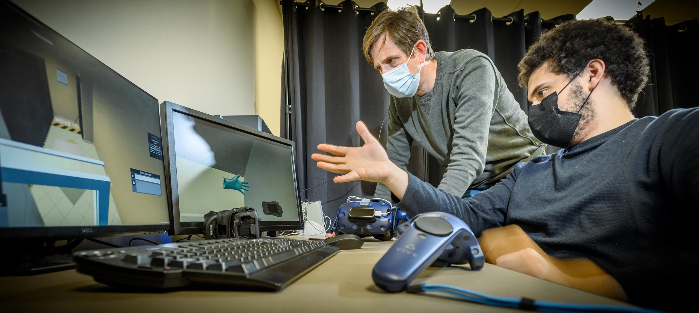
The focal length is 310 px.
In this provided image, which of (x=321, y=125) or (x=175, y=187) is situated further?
(x=321, y=125)

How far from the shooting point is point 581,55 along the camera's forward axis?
2.93 ft

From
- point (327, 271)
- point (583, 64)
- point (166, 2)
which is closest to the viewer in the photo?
point (327, 271)

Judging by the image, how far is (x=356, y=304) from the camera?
29cm

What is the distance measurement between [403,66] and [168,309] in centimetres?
135

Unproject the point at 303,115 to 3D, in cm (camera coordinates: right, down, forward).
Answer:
(-31, -28, 212)

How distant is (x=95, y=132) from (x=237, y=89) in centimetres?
113

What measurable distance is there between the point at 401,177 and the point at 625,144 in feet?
1.61

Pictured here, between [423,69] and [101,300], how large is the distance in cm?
140

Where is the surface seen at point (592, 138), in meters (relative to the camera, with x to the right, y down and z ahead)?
(0.60, -0.04, 0.77)

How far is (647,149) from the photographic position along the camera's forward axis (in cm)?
64

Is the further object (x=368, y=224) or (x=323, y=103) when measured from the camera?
(x=323, y=103)

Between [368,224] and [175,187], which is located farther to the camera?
[368,224]

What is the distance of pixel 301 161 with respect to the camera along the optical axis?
200 cm

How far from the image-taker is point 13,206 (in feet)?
1.22

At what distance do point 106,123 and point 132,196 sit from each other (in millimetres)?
144

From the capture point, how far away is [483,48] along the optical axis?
233cm

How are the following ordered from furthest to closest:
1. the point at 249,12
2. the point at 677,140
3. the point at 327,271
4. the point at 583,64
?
the point at 249,12 > the point at 583,64 > the point at 677,140 > the point at 327,271

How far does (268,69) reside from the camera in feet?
6.87

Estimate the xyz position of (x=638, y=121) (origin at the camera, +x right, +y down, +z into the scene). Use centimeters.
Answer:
(66, -8, 71)

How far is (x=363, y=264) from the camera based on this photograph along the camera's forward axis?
0.51 metres

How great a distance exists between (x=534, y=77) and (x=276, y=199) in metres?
0.93

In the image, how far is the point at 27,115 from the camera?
40cm
